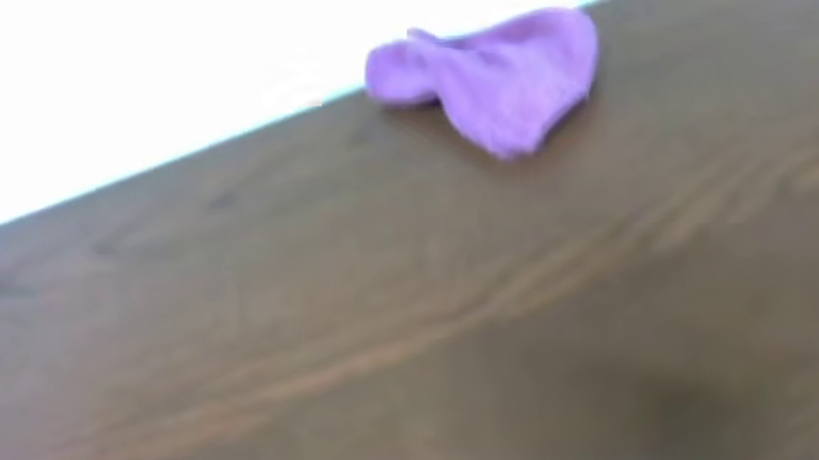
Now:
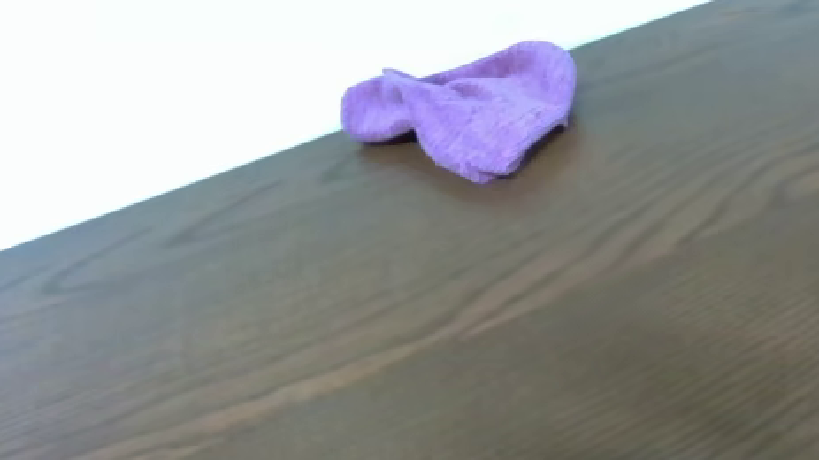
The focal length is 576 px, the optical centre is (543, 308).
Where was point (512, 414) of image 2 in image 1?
[543, 395]
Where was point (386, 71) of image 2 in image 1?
[411, 33]
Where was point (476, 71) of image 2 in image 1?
[500, 36]
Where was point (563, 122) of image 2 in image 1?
[585, 99]
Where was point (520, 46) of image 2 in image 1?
[545, 12]
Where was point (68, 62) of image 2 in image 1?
[93, 20]
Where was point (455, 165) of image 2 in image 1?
[482, 142]
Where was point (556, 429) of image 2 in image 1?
[582, 409]
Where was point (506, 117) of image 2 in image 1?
[531, 92]
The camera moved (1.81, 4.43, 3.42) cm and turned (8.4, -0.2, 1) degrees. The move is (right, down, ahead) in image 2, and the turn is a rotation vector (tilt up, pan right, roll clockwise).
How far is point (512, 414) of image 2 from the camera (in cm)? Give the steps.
In image 1: (543, 395)
Lens distortion: small
With the camera's turn undone = (543, 395) rotated by (-8.4, 0.2, -1) degrees = (547, 484)
Parallax in y = 484 − 414 = 70 px
Pixels from centre = 484 − 308 = 176 px
Depth = (focal length × move down − pixels from centre × move ahead) / parallax = (576 × 4.43 − 176 × 3.42) / 70 = (2551.68 − 601.92) / 70 = 1949.76 / 70 = 27.9 cm
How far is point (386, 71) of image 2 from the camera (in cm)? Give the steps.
In image 1: (411, 33)
Lens distortion: small
With the camera's turn undone = (411, 33) rotated by (-8.4, 0.2, -1) degrees = (417, 133)
Parallax in y = 133 − 71 = 62 px
Pixels from centre = 133 − 308 = -175 px
Depth = (focal length × move down − pixels from centre × move ahead) / parallax = (576 × 4.43 − (-175) × 3.42) / 62 = (2551.68 − (-598.5)) / 62 = 3150.18 / 62 = 50.8 cm
